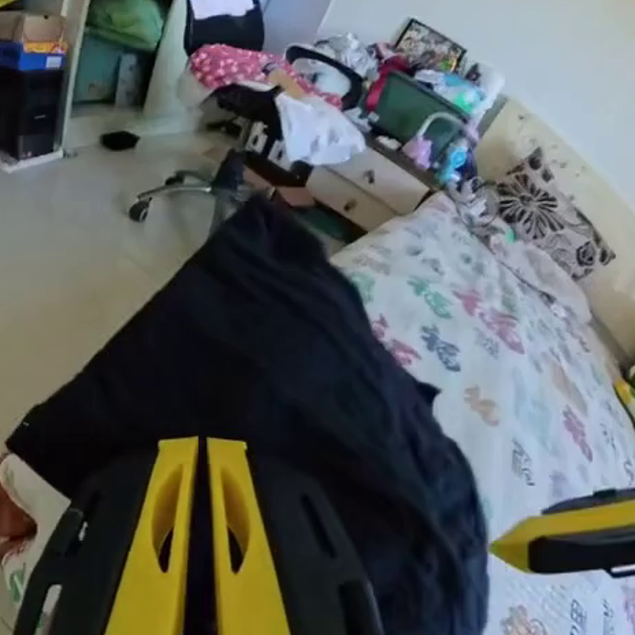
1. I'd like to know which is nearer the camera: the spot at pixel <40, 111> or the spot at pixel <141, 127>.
spot at pixel <40, 111>
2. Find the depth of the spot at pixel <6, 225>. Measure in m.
1.19
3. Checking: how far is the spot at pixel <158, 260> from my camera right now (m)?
1.40
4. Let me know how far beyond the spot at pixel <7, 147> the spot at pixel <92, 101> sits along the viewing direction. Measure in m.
0.42
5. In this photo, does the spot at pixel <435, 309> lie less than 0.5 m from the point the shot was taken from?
No
